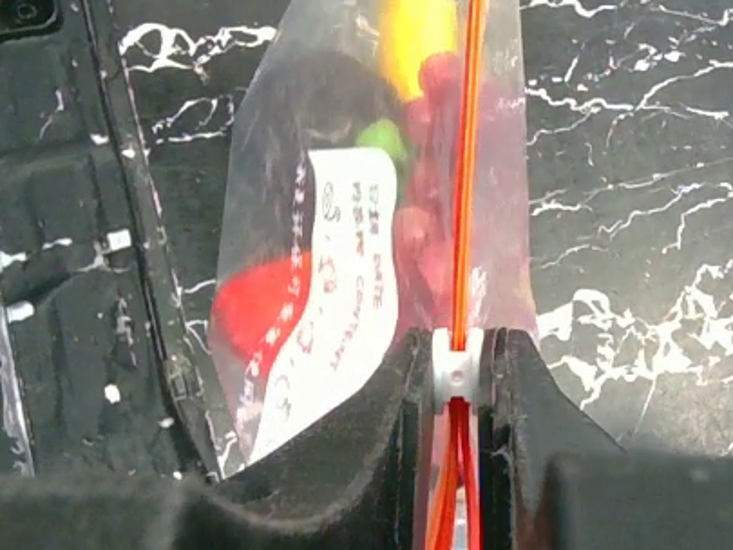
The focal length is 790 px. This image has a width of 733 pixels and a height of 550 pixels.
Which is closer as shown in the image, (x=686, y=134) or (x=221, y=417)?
(x=221, y=417)

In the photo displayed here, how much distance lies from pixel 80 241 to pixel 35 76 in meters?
0.09

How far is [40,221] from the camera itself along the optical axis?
416 millimetres

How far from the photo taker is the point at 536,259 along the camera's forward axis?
0.42 meters

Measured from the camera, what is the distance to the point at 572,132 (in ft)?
1.42

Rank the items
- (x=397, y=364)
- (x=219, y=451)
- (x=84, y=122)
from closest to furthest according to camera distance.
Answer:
(x=397, y=364), (x=219, y=451), (x=84, y=122)

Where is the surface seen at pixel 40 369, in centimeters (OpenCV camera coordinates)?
(-15.0, 4.4, 40.2)

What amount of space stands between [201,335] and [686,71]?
1.024ft

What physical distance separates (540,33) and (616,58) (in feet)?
0.16

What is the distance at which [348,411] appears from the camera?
0.10m

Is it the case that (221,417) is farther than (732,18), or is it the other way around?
(732,18)

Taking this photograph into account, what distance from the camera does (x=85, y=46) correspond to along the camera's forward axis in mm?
433

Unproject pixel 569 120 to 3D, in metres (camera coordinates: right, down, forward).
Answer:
(0.116, -0.089, 0.435)

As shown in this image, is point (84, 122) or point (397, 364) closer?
point (397, 364)

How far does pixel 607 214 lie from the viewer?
0.43 m

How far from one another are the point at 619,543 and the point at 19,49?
457 millimetres

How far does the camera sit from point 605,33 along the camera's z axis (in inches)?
17.56

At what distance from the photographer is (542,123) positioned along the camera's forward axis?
0.43 meters

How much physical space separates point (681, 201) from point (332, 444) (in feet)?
1.28

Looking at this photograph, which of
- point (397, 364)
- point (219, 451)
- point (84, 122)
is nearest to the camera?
point (397, 364)

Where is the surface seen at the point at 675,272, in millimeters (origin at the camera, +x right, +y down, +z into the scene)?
(174, -1, 421)

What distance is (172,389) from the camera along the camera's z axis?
0.40 meters

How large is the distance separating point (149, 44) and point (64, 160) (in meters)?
0.07
